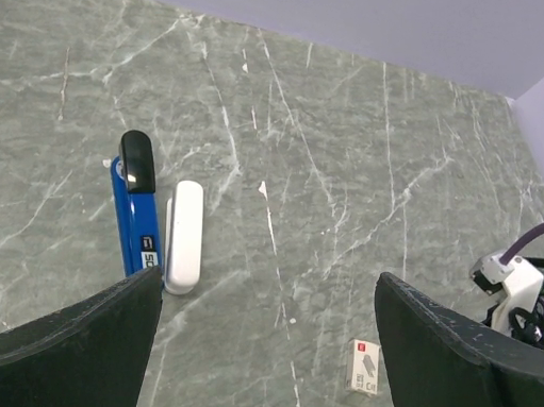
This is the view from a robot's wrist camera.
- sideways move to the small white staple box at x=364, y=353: 4 in to the right
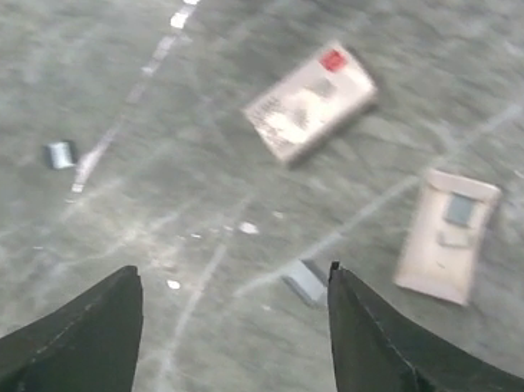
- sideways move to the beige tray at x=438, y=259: 3 in to the right
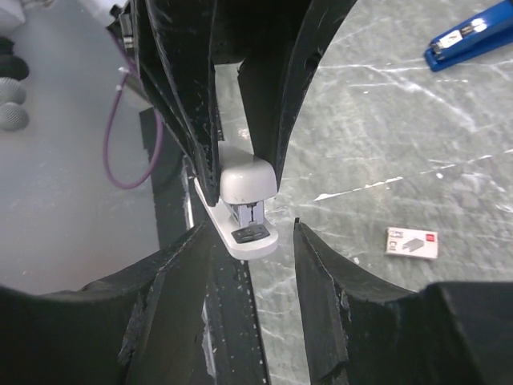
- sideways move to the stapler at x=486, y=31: 10 in to the right
